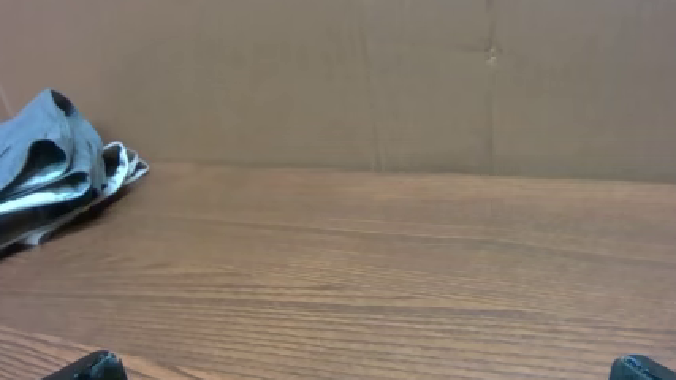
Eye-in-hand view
(1) Next: the spot at pixel x=19, y=86 or the spot at pixel x=138, y=217, which is closer to the camera?
Solution: spot at pixel x=138, y=217
(2) is the camera less than 1000 millimeters away from the spot at pixel x=455, y=151
Solution: yes
(3) How far back from the lens is the spot at pixel x=456, y=89? [millimetres]
Solution: 606
(4) From the camera, how far is the spot at pixel x=165, y=338? [millimetres]
Solution: 418
(5) How much distance lies between the spot at pixel x=165, y=338 and the spot at pixel x=591, y=108, point to point? [millimetres]
Solution: 492
